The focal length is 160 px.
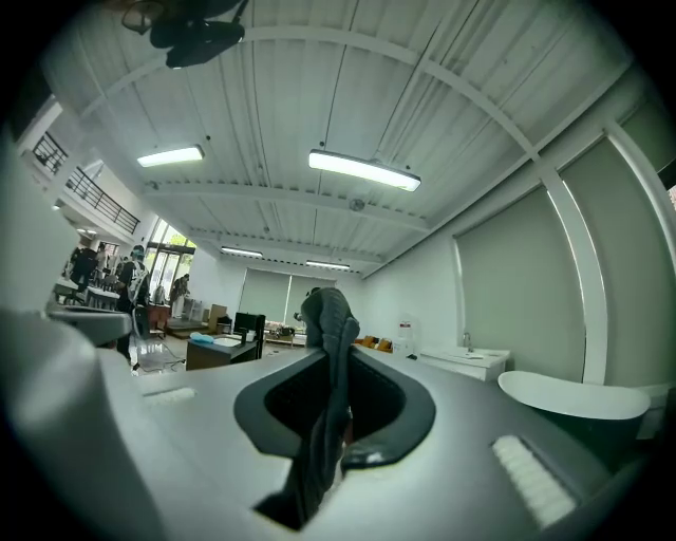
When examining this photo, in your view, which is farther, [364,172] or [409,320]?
[409,320]

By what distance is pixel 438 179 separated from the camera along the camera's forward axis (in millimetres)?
1656

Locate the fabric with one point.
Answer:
(336, 409)

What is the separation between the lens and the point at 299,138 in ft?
4.485

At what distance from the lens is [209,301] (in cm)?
441.5

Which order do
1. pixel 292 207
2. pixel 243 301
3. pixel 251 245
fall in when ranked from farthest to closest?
pixel 243 301, pixel 251 245, pixel 292 207

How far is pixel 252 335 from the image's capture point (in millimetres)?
1706

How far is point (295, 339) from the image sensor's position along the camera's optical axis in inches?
187.19

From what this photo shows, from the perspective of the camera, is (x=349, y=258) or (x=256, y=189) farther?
(x=349, y=258)

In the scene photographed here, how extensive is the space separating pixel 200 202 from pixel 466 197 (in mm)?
4380

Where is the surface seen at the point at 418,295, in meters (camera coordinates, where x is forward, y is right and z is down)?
(2.825, 1.467, 0.516)

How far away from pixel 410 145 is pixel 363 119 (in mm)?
541

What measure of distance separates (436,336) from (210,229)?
5408 millimetres

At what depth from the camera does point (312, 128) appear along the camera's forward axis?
1.254m

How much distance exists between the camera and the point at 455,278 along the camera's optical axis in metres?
2.088

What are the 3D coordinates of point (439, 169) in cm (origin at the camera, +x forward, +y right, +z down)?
(152.3, 115.8, -115.8)

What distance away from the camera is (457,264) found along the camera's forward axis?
2.079 metres

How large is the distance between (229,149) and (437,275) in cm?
348.3
